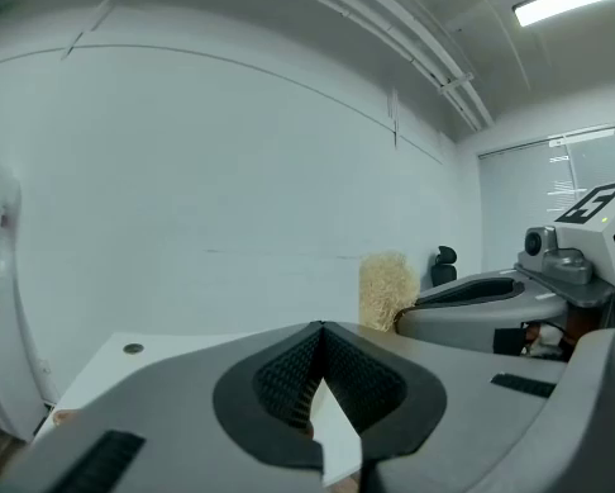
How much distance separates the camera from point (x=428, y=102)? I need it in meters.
Roughly 2.188 m from the viewpoint.
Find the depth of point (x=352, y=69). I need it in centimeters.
Around 142.5 cm.
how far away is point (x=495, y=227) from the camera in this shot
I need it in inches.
The depth is 80.4 in.
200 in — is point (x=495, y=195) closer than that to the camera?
yes
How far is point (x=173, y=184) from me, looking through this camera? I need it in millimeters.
Somewhere near 810 mm.
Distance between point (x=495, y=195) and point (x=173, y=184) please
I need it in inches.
Estimated: 145.3 in.
